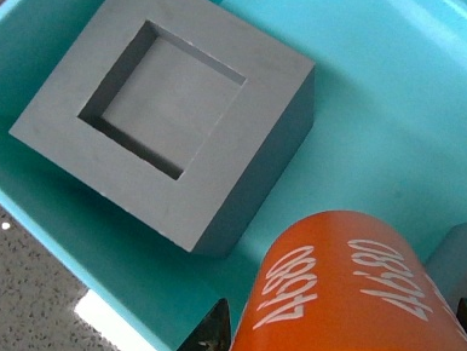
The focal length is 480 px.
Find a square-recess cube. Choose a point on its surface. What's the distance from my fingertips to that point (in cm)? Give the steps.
Where the fingertips would meet: pixel (329, 315), depth ~ 10.0 cm
Square-recess cube: pixel (176, 109), depth ~ 20.9 cm
Forward = object depth - fingertip depth = 20.9 - 10.0 = 10.9 cm
Right of the fingertips ~ -5.8 cm
Down from the fingertips ~ -6.5 cm
Total distance = sqrt(forward**2 + right**2 + down**2) = sqrt(10.9**2 + (-5.8)**2 + (-6.5)**2) = 14.0 cm
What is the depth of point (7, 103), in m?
0.207
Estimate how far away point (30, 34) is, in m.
0.198
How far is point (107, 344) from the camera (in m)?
0.263
